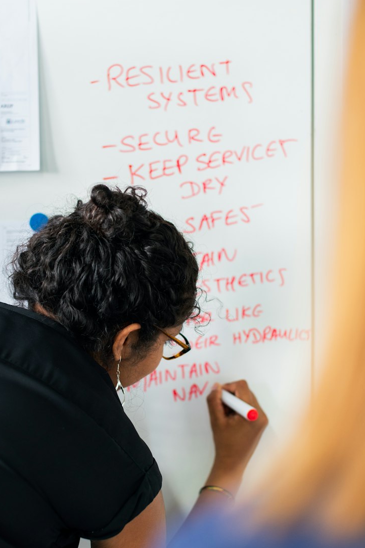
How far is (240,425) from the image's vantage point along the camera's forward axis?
93 cm

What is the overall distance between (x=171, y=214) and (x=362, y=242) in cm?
65

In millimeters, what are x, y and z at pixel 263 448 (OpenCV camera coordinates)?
(153, 327, 974)

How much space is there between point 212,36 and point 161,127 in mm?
176

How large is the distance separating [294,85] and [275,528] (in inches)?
31.8

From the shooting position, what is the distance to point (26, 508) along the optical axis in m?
0.57

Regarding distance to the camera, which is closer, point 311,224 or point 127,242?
point 127,242

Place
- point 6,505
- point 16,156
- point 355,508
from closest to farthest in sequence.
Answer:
point 355,508 < point 6,505 < point 16,156

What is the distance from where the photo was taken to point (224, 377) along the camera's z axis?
951 mm

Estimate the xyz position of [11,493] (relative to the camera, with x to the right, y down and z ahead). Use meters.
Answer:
(-0.19, 0.24, 0.56)

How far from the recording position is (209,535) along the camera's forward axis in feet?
0.96

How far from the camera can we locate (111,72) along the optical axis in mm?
873

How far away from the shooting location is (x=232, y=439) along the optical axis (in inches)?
36.8

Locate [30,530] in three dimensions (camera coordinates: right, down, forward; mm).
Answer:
(-174, 292, 582)

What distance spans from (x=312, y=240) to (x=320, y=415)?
0.70m

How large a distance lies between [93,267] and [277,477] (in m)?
0.43

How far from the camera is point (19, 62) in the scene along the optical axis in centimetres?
86

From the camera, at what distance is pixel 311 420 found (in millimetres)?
288

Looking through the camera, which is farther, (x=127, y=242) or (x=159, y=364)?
(x=159, y=364)

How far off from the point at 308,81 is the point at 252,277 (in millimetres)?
358

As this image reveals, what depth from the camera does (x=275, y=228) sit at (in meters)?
0.94

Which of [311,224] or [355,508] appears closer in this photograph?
[355,508]

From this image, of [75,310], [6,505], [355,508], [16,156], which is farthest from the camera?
[16,156]
